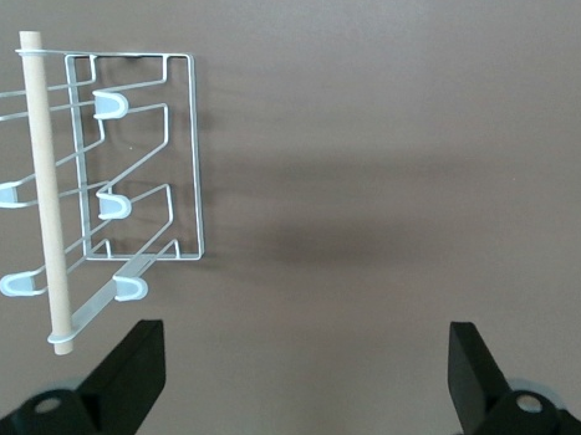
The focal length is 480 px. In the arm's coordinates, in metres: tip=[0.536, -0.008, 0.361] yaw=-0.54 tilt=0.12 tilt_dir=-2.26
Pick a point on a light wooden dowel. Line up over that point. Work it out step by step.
Light wooden dowel: pixel (41, 136)
Where the gripper would land: (336, 135)
Error right in the image ≈ -0.207 m
Error up in the image ≈ 0.036 m
Image right, in the arm's axes = (cos(yaw), sin(yaw)) = (cos(-0.54), sin(-0.54)) = (0.858, -0.514)
Image up, in the arm's axes = (-sin(yaw), cos(yaw)) = (0.514, 0.858)
Move = error right · image right + error up · image up = -0.207 · (0.858, -0.514) + 0.036 · (0.514, 0.858) = (-0.159, 0.137) m
Goal = tip + move = (0.536, -0.008) + (-0.159, 0.137) = (0.377, 0.129) m
Length of the move = √((-0.159)² + 0.137²) = 0.210 m
Already lined up (within 0.02 m)? 0.210 ≥ 0.02, so no
